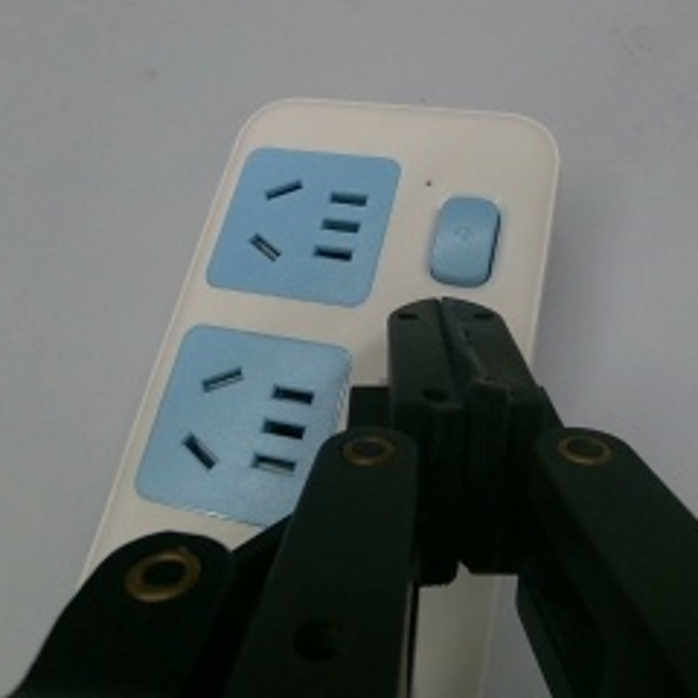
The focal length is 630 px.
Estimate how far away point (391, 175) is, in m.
0.13
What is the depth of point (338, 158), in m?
0.14
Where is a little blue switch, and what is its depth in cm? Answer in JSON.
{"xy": [463, 239], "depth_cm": 12.2}
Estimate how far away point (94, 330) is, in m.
0.16
